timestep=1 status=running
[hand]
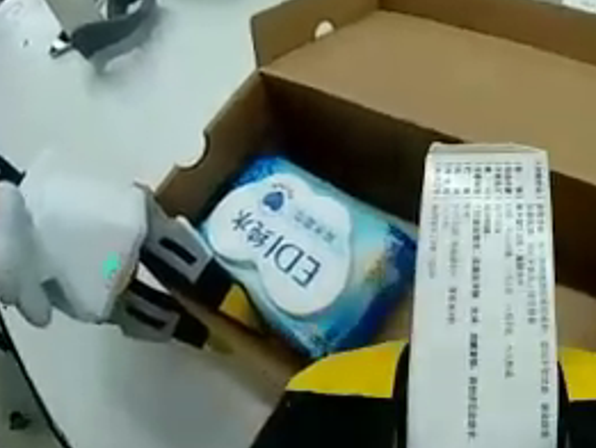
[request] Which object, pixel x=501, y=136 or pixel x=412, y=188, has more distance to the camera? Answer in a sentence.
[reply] Pixel x=412, y=188 sits farther back.
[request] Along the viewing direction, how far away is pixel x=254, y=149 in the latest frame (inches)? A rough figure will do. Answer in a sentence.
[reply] I'd estimate 14 in.
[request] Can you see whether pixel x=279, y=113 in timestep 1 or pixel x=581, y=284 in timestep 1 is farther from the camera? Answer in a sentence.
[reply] It would be pixel x=279, y=113 in timestep 1.
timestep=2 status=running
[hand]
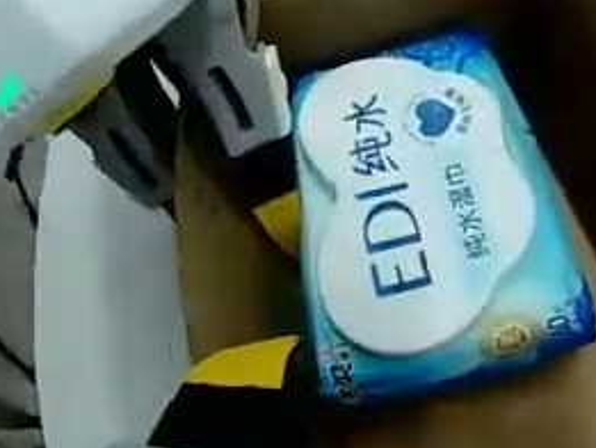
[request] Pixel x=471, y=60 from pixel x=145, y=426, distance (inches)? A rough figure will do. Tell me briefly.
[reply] 9 in or so.
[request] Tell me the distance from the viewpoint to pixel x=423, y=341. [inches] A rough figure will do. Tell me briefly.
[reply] Approximately 5 in.
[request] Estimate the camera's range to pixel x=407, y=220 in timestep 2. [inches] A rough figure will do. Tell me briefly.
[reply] 6 in or so.
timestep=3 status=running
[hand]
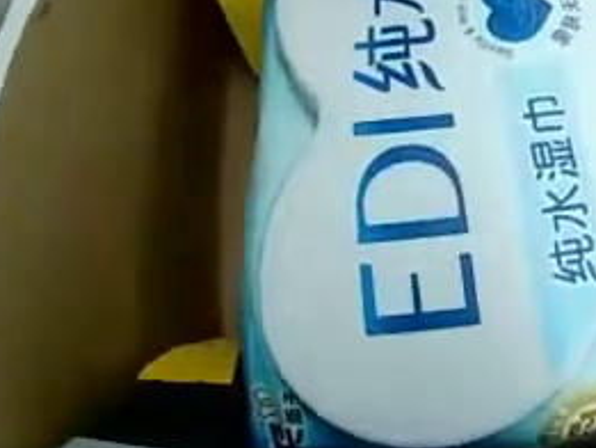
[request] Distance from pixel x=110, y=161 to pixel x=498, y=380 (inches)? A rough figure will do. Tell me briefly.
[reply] Looks like 4 in.
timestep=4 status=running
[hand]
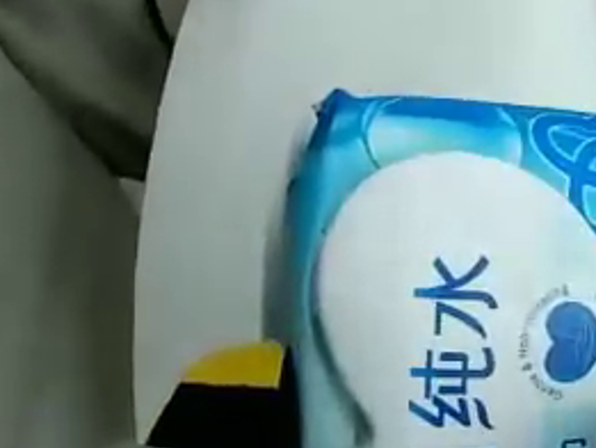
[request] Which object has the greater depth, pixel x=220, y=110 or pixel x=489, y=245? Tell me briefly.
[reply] Farther: pixel x=220, y=110
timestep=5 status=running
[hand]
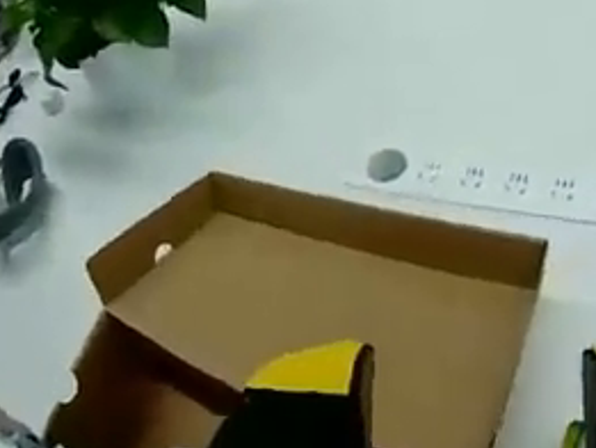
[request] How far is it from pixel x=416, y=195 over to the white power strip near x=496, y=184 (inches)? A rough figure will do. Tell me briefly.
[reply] 3 in
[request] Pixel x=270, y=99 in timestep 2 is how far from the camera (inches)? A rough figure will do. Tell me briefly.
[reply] 6 in.
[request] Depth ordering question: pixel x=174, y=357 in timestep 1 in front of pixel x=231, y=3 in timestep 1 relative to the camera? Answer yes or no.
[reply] Yes
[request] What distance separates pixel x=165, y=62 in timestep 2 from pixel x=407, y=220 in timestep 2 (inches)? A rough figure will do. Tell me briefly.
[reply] About 4 in.
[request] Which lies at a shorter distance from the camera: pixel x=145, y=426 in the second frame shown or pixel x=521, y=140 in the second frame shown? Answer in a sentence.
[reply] The nearer one is pixel x=521, y=140 in the second frame shown.
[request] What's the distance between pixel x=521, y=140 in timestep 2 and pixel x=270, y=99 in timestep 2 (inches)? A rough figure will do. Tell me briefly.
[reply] Around 3 in.
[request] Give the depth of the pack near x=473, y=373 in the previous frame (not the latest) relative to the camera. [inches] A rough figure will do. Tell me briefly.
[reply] About 3 in.
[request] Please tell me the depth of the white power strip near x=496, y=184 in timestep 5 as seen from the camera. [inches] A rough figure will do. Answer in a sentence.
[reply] It's roughly 16 in from the lens.
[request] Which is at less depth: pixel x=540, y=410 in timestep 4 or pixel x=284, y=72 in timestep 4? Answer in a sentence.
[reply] Pixel x=540, y=410 in timestep 4 sits closer.
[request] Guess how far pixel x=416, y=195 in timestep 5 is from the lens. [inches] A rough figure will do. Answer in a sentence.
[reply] The depth is 17 in.
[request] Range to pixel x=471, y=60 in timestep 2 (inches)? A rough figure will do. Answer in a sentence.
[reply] That's 7 in.
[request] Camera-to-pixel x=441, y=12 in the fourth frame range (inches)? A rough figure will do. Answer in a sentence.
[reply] I'd say 6 in.
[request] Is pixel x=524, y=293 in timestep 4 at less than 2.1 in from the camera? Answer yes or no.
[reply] No
